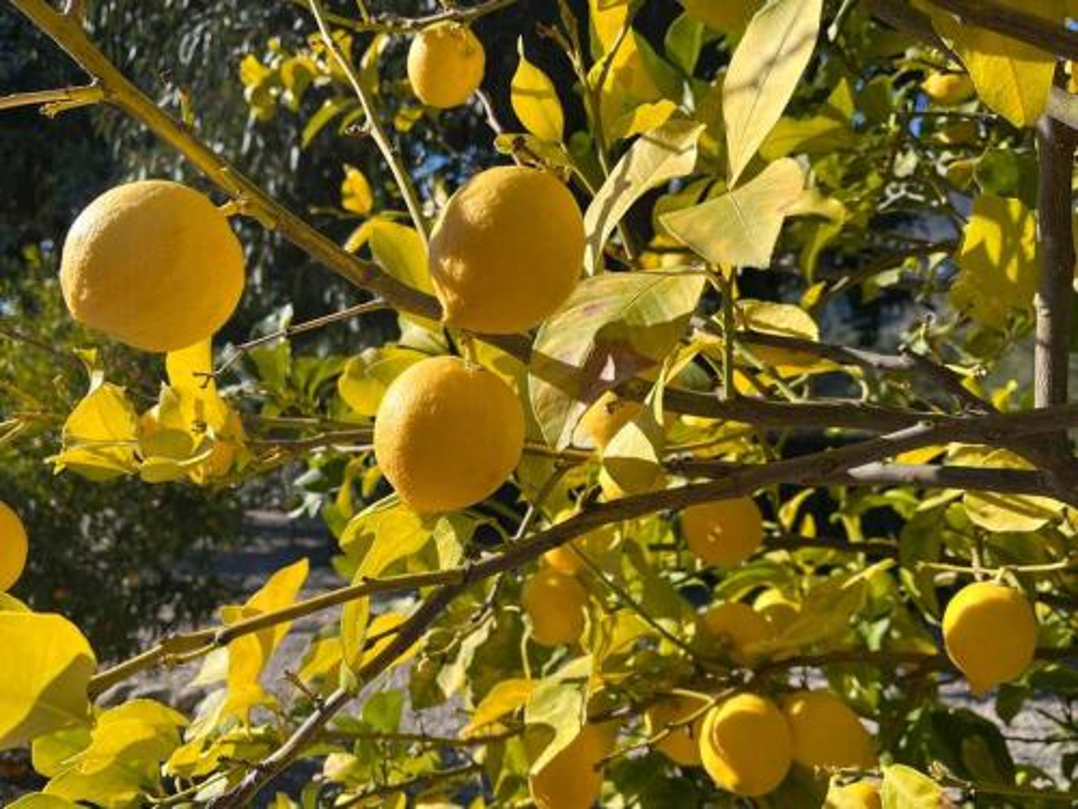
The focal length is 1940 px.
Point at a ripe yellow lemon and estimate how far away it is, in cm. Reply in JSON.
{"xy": [151, 266], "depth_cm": 85.5}
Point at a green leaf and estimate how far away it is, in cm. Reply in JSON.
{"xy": [604, 341], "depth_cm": 88.2}
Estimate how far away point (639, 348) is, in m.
0.871
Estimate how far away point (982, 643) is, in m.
1.259
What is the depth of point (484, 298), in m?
0.864
